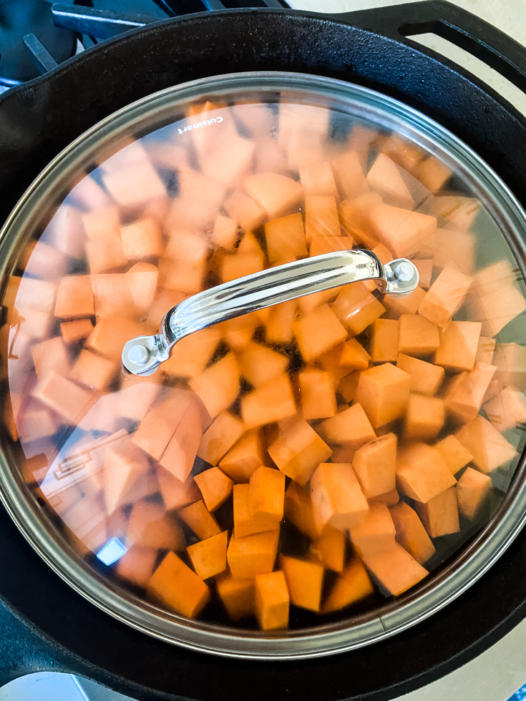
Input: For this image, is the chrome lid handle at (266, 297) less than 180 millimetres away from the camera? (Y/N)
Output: N
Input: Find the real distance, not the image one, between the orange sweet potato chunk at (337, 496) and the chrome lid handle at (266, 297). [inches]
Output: roughly 4.5 inches
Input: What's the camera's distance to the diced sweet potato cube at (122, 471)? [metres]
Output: roughly 0.330 metres
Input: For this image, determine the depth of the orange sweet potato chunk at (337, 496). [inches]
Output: roughly 13.0 inches
